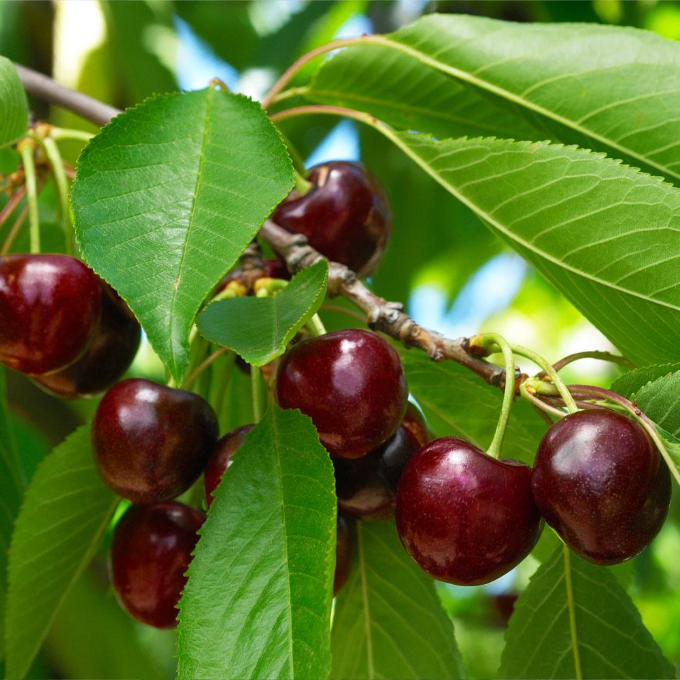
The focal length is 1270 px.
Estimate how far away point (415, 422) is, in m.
0.264
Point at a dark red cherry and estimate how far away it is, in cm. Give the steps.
Pixel: (602, 484)
Edge pixels: (573, 413), (629, 557)
Size in the image = sqrt((629 - 573)^2 + (557 - 413)^2) = 155 px
Real size ≈ 2.6 cm
Depth = focal length * real size / size in the image = 1270 * 2.6 / 155 = 21.3 cm
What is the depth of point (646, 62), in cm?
27.8
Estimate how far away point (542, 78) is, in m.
0.291
